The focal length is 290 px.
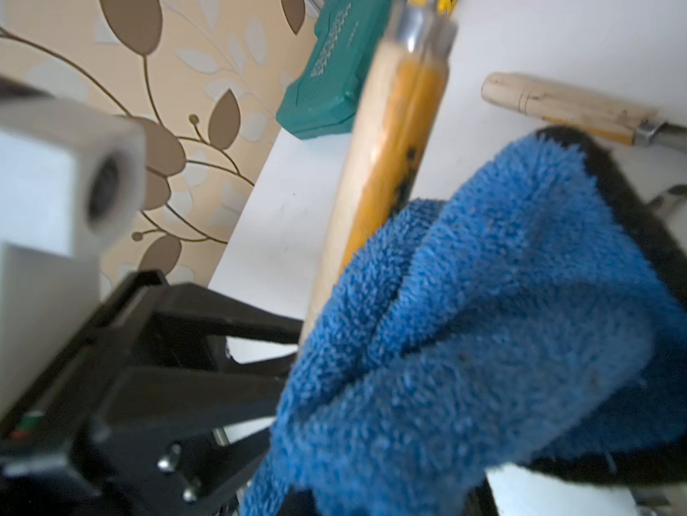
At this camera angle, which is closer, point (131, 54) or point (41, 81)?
point (41, 81)

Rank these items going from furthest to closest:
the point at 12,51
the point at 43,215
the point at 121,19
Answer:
the point at 121,19, the point at 12,51, the point at 43,215

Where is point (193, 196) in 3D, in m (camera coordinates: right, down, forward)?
(-0.307, -0.118, 0.605)

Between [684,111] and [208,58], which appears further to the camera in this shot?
[208,58]

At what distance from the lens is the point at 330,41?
0.425 meters

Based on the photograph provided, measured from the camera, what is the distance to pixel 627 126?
0.596 ft

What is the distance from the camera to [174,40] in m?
0.517

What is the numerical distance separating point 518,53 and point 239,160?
21.18 inches

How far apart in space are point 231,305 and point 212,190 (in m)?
0.549

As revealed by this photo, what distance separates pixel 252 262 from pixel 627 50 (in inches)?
19.05

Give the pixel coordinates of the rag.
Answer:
[495, 335]

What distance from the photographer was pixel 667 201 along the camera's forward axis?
16.3 cm

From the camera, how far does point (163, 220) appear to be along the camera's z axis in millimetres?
587

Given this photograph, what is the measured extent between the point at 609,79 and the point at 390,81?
0.822 feet

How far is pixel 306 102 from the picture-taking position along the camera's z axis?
0.423 m

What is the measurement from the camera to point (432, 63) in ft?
0.209

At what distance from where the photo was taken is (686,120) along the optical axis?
16.9 centimetres

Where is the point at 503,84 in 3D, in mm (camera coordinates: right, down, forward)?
(145, -148, 254)
